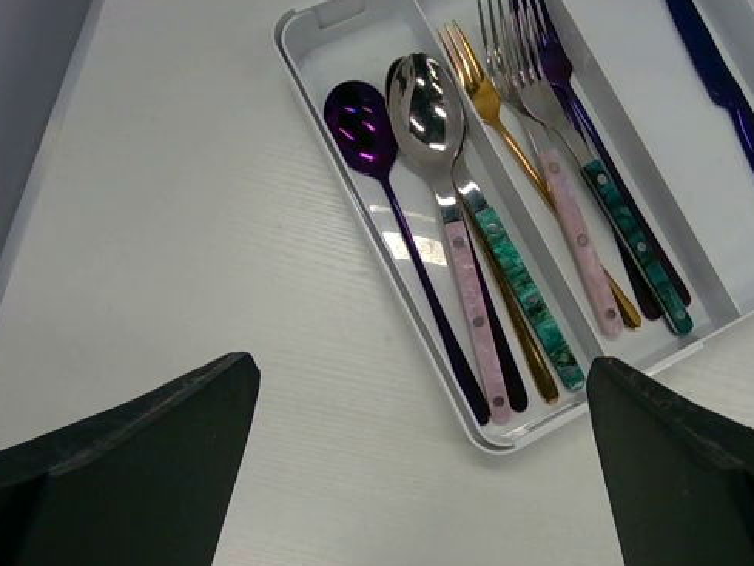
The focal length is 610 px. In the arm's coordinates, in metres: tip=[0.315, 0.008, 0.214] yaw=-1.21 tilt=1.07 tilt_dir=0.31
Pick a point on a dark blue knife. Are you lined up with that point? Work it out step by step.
Dark blue knife: at (725, 93)
Spot straight below the gripper: (403, 392)
Gap right in the picture ~ 0.200 m
Gap up in the picture ~ 0.187 m
Picture right, in the arm's axes = (cos(yaw), sin(yaw)) = (cos(-1.21), sin(-1.21)) = (0.353, -0.936)
Picture up, in the arm's axes = (-sin(yaw), cos(yaw)) = (0.936, 0.353)
Move = gap right * picture right + gap up * picture up = 0.200 * (0.353, -0.936) + 0.187 * (0.936, 0.353) = (0.246, -0.121) m
Target = tip + move = (0.315, 0.008) + (0.246, -0.121) = (0.561, -0.113) m
Distance to move = sqrt(0.246**2 + (-0.121)**2) = 0.274 m
Lined up (within 0.02 m)? 0.274 >= 0.02, so no
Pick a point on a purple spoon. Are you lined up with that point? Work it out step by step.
Purple spoon: at (355, 113)
Spot straight below the gripper: (403, 392)
Gap right in the picture ~ -0.030 m
Gap up in the picture ~ 0.153 m
Picture right, in the arm's axes = (cos(yaw), sin(yaw)) = (cos(-1.21), sin(-1.21)) = (0.353, -0.936)
Picture up, in the arm's axes = (-sin(yaw), cos(yaw)) = (0.936, 0.353)
Move = gap right * picture right + gap up * picture up = -0.030 * (0.353, -0.936) + 0.153 * (0.936, 0.353) = (0.133, 0.082) m
Target = tip + move = (0.315, 0.008) + (0.133, 0.082) = (0.448, 0.090) m
Distance to move = sqrt(0.133**2 + 0.082**2) = 0.156 m
Lined up (within 0.02 m)? 0.156 >= 0.02, so no
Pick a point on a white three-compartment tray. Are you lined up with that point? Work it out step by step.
White three-compartment tray: at (674, 147)
Spot straight below the gripper: (403, 392)
Gap right in the picture ~ 0.166 m
Gap up in the picture ~ 0.151 m
Picture right, in the arm's axes = (cos(yaw), sin(yaw)) = (cos(-1.21), sin(-1.21)) = (0.353, -0.936)
Picture up, in the arm's axes = (-sin(yaw), cos(yaw)) = (0.936, 0.353)
Move = gap right * picture right + gap up * picture up = 0.166 * (0.353, -0.936) + 0.151 * (0.936, 0.353) = (0.200, -0.102) m
Target = tip + move = (0.315, 0.008) + (0.200, -0.102) = (0.515, -0.094) m
Distance to move = sqrt(0.200**2 + (-0.102)**2) = 0.225 m
Lined up (within 0.02 m)? 0.225 >= 0.02, so no
